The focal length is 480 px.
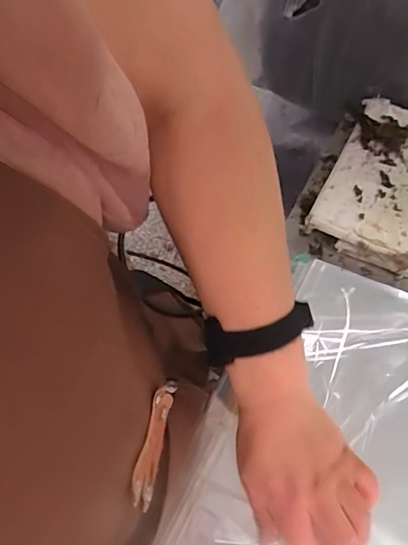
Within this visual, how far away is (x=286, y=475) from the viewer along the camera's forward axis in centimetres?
30.7

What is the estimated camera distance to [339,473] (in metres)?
0.31

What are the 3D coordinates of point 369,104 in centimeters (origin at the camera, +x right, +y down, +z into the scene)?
(18.1, -16.8, 54.2)

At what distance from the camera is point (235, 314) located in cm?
30.4

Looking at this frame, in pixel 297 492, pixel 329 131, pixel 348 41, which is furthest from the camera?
pixel 329 131

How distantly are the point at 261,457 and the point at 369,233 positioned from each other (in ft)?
0.79

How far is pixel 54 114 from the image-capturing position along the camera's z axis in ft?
0.56

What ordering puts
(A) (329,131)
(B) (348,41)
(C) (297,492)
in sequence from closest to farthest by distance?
(C) (297,492) < (B) (348,41) < (A) (329,131)

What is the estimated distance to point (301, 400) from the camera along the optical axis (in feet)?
1.08

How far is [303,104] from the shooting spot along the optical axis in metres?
0.65

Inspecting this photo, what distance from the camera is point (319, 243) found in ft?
1.56

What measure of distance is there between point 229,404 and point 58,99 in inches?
12.52

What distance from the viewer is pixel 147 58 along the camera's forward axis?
0.814 ft

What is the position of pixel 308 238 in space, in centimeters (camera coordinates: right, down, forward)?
(10.6, -2.7, 48.1)

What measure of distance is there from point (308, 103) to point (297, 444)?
46.2 cm

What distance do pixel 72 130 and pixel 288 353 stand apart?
201 mm

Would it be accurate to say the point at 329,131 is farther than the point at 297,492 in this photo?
Yes

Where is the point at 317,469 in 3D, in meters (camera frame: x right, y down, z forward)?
(0.080, 0.140, 0.310)

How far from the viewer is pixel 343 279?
1.467 feet

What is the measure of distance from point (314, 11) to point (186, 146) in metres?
0.37

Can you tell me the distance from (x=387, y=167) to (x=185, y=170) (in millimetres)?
302

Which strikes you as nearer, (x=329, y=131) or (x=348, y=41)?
(x=348, y=41)
